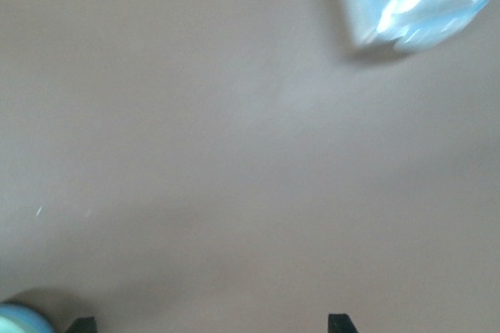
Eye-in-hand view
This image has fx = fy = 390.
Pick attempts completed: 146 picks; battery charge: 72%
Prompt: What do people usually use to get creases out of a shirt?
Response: an iron

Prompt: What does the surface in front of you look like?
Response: plain, smooth, greyish-brown

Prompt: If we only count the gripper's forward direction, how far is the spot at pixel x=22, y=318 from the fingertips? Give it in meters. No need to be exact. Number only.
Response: 0.25

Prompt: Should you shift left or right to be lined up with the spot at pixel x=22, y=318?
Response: left

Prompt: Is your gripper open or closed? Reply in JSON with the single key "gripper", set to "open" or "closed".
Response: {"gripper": "open"}

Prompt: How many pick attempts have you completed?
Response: 146 picks

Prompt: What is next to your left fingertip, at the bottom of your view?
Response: a rounded blue object

